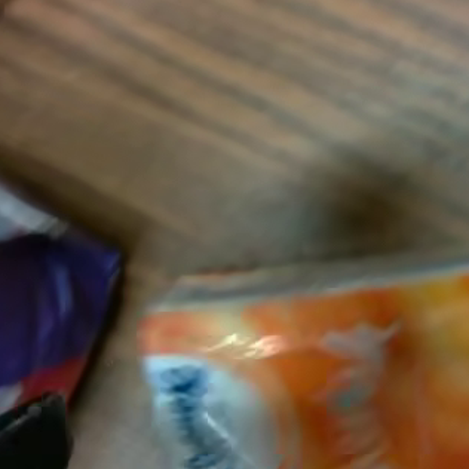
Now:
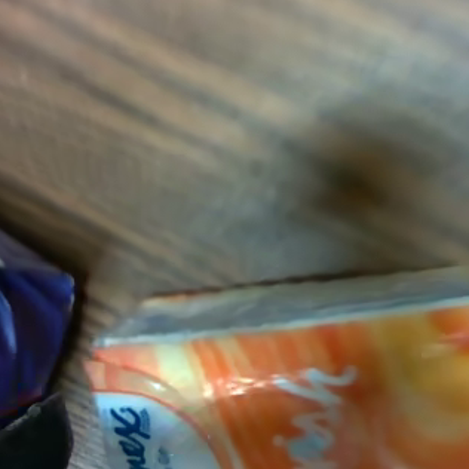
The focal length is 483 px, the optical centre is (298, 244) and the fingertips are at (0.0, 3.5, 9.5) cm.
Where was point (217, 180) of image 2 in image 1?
[246, 167]
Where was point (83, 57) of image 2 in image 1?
[126, 57]
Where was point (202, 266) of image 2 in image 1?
[233, 247]
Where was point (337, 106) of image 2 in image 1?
[354, 100]
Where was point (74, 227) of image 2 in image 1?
[115, 213]
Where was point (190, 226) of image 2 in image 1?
[221, 209]
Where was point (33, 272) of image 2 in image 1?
[84, 244]
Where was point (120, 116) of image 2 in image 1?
[158, 109]
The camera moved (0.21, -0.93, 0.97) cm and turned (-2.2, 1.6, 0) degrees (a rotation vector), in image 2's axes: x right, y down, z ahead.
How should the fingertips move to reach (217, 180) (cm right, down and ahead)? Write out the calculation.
Same point in image 1: (246, 167)
Lens distortion: small
Corrected for the turn = (246, 167) rotated by (2.2, -1.6, 0) degrees = (232, 148)
Parallax in y = 148 - 180 = -32 px
Pixels from centre = 148 - 244 = -96 px
Depth = (focal length * move down - pixels from centre * move ahead) / parallax = (483 * (-0.93) - (-96) * 0.97) / (-32) = (-449.19 - (-93.12)) / (-32) = -356.07 / (-32) = 11.1 cm
Right of the camera = (x - centre x) * depth / focal length = (217 - 298) * 11.1 / 483 = -1.9 cm
Down from the camera = (y - centre y) * depth / focal length = (180 - 244) * 11.1 / 483 = -1.5 cm
From the fingertips = (right, down, depth) - fingertips = (-1.9, -1.5, 11.1) - (0.0, 3.5, 9.5) = (-1.9, -5.0, 1.6) cm
Is that point where the fingertips would close? no
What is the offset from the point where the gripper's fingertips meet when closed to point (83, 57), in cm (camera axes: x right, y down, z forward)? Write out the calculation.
Same point in image 1: (126, 57)
Lens distortion: small
Corrected for the turn = (126, 57) rotated by (2.2, -1.6, 0) degrees = (108, 33)
Parallax in x = 108 - 83 = 25 px
Pixels from centre = 108 - 298 = -190 px
Depth = (focal length * move right - pixels from centre * move ahead) / parallax = (483 * 0.21 - (-190) * 0.97) / 25 = (101.43 - (-184.3)) / 25 = 285.73 / 25 = 11.4 cm
Right of the camera = (x - centre x) * depth / focal length = (83 - 298) * 11.4 / 483 = -5.1 cm
Down from the camera = (y - centre y) * depth / focal length = (57 - 244) * 11.4 / 483 = -4.4 cm
From the fingertips = (right, down, depth) - fingertips = (-5.1, -4.4, 11.4) - (0.0, 3.5, 9.5) = (-5.1, -7.9, 1.9) cm
Is that point where the fingertips would close? no
